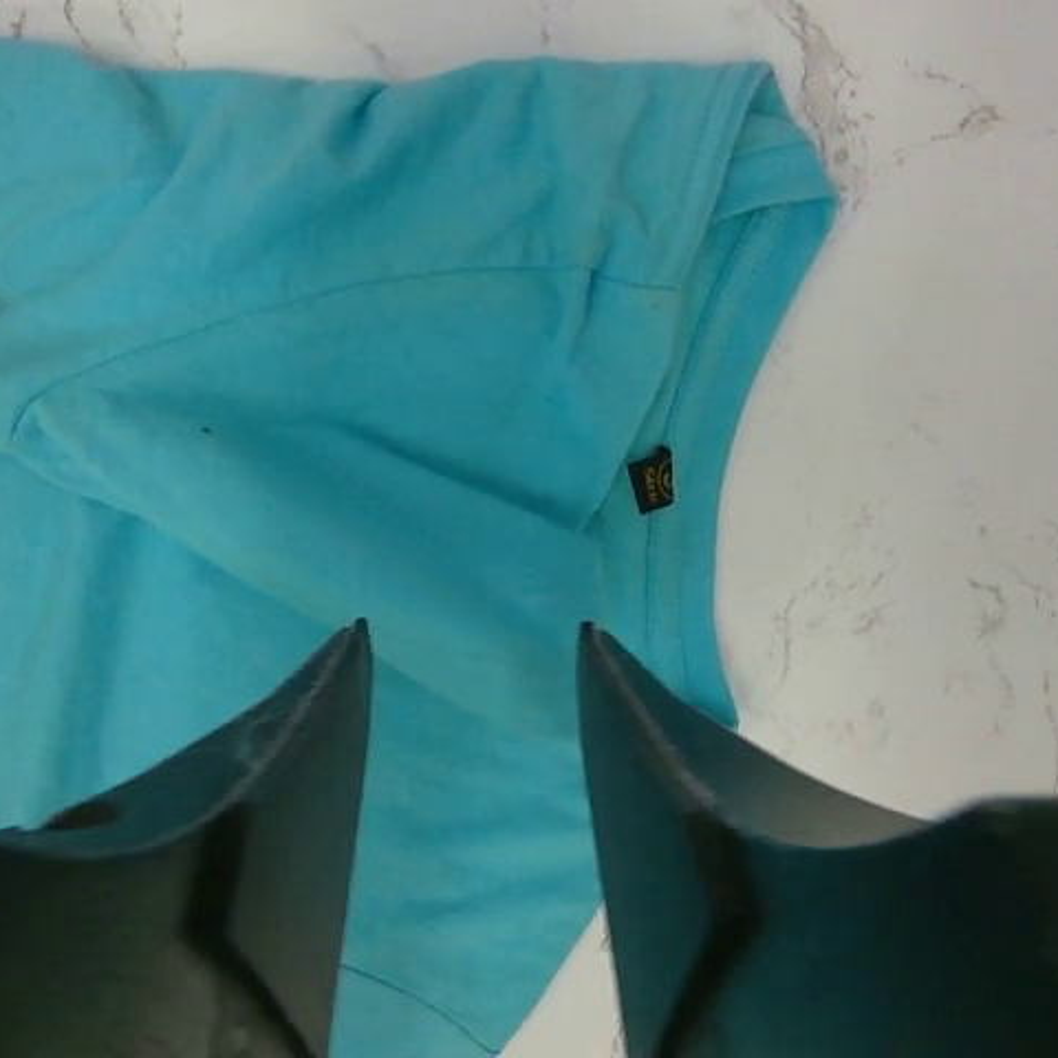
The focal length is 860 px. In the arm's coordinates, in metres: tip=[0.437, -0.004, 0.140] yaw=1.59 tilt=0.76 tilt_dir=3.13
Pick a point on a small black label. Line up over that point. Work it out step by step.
Small black label: pixel (651, 474)
Where the gripper would land: (467, 564)
Error right in the image ~ 0.056 m
Error up in the image ~ 0.026 m
Image right, in the arm's axes = (cos(yaw), sin(yaw)) = (cos(1.59), sin(1.59)) = (-0.019, 1.000)
Image up, in the arm's axes = (-sin(yaw), cos(yaw)) = (-1.000, -0.019)
Move = error right * image right + error up * image up = 0.056 * (-0.019, 1.000) + 0.026 * (-1.000, -0.019) = (-0.027, 0.056) m
New position = tip + move = (0.437, -0.004) + (-0.027, 0.056) = (0.410, 0.052) m
Distance to move = sqrt((-0.027)**2 + 0.056**2) = 0.062 m
Lined up to begin with (within 0.02 m)? 0.062 >= 0.02, so no
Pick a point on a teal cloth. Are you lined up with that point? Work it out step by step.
Teal cloth: pixel (186, 373)
Where the gripper would land: (467, 564)
Error right in the image ~ -0.082 m
Error up in the image ~ 0.057 m
Image right, in the arm's axes = (cos(yaw), sin(yaw)) = (cos(1.59), sin(1.59)) = (-0.019, 1.000)
Image up, in the arm's axes = (-sin(yaw), cos(yaw)) = (-1.000, -0.019)
Move = error right * image right + error up * image up = -0.082 * (-0.019, 1.000) + 0.057 * (-1.000, -0.019) = (-0.055, -0.083) m
New position = tip + move = (0.437, -0.004) + (-0.055, -0.083) = (0.382, -0.087) m
Distance to move = sqrt((-0.055)**2 + (-0.083)**2) = 0.100 m
Lined up (within 0.02 m)? 0.100 >= 0.02, so no
